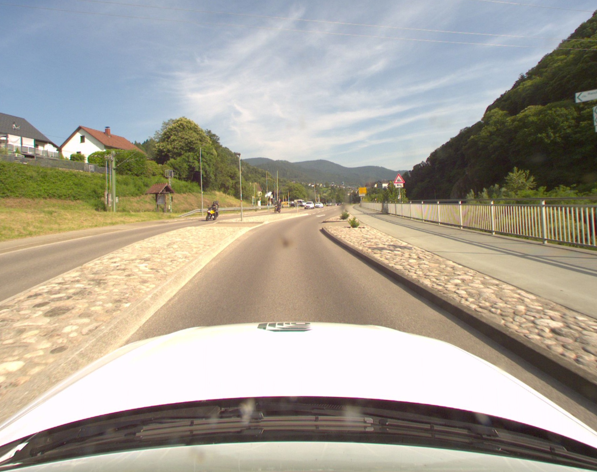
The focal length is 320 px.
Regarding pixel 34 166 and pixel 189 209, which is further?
pixel 189 209

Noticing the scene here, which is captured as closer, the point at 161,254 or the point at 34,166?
the point at 161,254

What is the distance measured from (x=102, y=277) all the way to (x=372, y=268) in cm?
528

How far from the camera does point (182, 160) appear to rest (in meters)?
70.4

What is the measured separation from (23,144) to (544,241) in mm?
58712

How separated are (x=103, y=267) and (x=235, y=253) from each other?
3.97m

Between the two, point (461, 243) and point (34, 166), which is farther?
point (34, 166)

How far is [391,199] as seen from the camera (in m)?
31.0

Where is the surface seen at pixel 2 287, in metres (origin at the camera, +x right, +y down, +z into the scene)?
(-5.26, 0.91, 5.57)

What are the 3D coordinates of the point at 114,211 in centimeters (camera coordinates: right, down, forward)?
(-2140, -282, 3624)

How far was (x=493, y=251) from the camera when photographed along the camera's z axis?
8.05 meters

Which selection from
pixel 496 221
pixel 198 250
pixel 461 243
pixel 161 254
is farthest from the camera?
pixel 496 221

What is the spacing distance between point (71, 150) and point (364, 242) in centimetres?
6462

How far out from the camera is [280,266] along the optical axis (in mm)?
7577

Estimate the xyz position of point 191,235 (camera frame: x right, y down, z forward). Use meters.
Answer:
(-4.67, -0.03, 13.96)

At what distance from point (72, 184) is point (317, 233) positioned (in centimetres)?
3827

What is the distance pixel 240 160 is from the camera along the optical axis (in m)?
24.1

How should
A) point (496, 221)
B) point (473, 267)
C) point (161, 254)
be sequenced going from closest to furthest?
point (473, 267), point (161, 254), point (496, 221)

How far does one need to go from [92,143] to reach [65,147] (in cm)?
579

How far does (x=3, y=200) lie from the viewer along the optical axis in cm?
2951

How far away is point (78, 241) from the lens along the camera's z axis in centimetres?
1420

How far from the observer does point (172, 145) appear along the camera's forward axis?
217ft

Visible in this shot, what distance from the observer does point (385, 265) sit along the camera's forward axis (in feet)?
23.0
